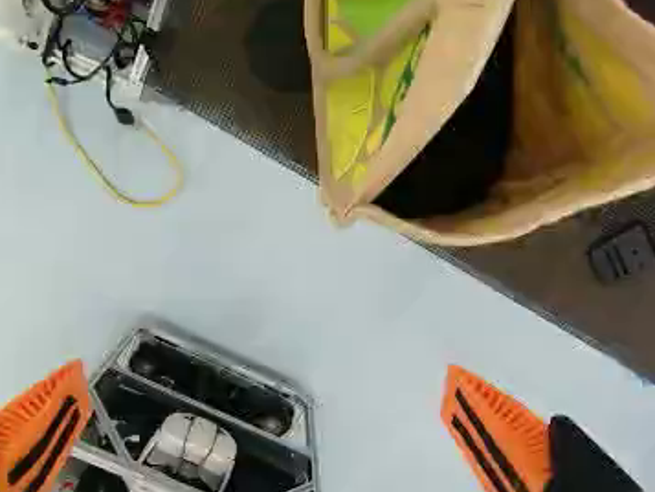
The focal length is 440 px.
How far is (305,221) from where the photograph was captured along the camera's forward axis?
1152 millimetres

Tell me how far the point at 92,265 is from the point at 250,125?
869 mm

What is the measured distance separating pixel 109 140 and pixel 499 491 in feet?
3.789

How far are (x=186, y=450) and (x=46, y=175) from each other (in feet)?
2.610

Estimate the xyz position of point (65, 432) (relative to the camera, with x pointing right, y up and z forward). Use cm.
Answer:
(-9.3, -6.6, 14.0)

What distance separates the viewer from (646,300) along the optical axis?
57.5cm

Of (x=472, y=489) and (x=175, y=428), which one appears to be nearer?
(x=175, y=428)

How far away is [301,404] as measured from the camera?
1178 millimetres

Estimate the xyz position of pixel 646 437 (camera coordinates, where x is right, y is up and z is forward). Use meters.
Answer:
(0.938, -0.573, 1.382)

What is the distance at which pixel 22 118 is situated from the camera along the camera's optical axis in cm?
103.3

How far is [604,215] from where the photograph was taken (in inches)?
21.41

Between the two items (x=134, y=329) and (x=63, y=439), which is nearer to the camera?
(x=63, y=439)

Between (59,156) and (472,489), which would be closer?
(59,156)

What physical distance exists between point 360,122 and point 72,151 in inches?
37.95

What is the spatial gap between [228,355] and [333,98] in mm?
953

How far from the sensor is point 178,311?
46.36 inches

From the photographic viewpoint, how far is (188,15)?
45.5cm

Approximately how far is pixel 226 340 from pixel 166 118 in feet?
2.008

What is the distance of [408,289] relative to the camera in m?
1.218

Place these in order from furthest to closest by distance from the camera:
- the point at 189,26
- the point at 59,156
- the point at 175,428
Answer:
the point at 59,156, the point at 175,428, the point at 189,26

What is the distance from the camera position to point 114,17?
2.253ft

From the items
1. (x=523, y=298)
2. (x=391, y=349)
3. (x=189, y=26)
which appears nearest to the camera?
(x=189, y=26)

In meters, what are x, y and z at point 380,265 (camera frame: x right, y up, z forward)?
(0.136, -0.055, 1.196)
